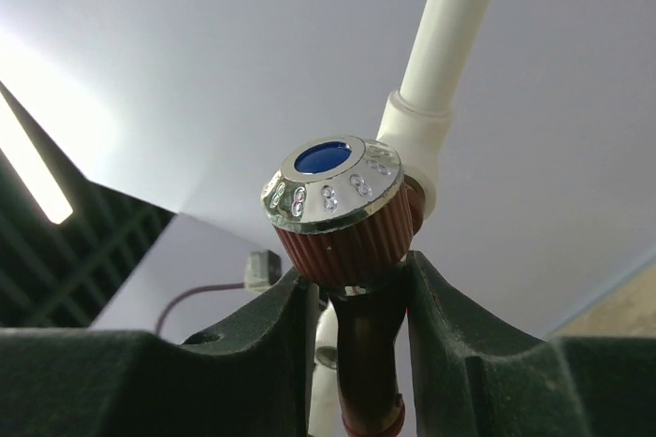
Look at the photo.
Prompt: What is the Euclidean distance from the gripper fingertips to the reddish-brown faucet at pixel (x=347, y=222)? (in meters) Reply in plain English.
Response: Distance from the claw tips to the reddish-brown faucet at pixel (x=347, y=222) is estimated at 0.051 meters.

